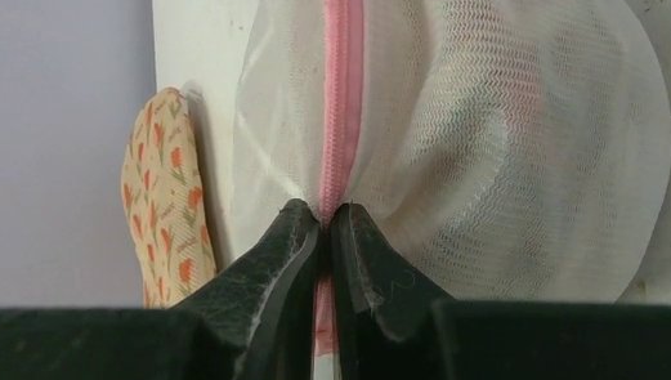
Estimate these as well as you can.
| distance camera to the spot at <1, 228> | 689 millimeters |
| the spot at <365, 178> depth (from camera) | 133 millimeters |
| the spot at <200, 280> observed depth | 509 millimeters |
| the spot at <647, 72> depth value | 167 millimeters |
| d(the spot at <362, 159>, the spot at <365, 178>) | 6 millimeters |
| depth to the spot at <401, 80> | 132 millimeters |
